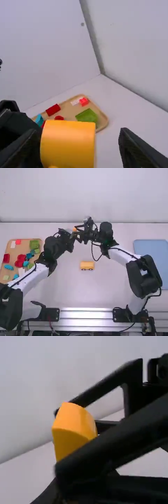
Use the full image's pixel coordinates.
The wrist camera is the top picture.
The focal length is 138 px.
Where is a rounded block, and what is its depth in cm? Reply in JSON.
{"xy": [68, 143], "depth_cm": 7.8}
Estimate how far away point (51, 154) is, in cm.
7.9
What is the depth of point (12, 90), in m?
0.721
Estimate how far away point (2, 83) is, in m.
0.694
